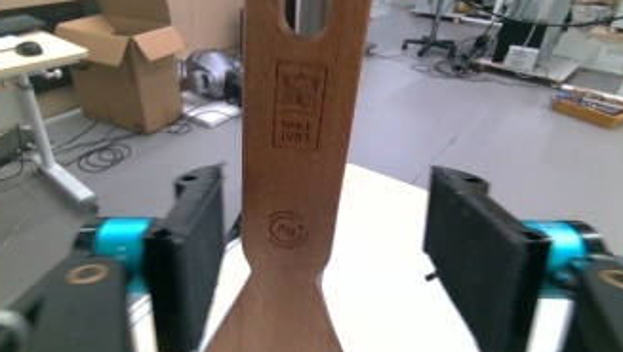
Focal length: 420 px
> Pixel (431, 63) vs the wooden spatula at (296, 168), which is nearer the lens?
wooden spatula at (296, 168)
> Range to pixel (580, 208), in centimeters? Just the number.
186.4
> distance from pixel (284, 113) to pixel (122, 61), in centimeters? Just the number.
220.4
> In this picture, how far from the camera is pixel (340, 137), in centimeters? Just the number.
8.3
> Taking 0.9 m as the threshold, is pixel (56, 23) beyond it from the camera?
Yes.
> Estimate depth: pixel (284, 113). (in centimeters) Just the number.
8.1
